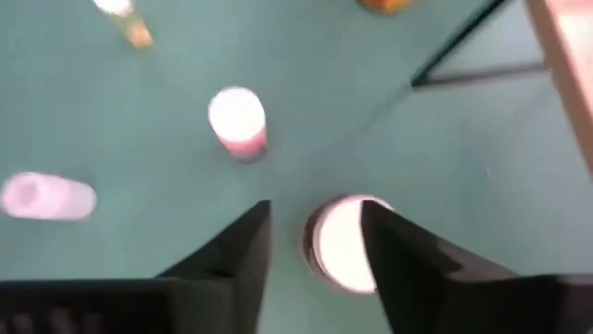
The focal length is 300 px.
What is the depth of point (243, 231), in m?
0.079
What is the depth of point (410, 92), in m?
0.308
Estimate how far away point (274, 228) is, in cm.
27.0
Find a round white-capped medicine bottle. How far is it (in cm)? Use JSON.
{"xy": [342, 243], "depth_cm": 16.1}
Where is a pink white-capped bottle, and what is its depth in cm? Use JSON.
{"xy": [239, 121], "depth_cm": 21.0}
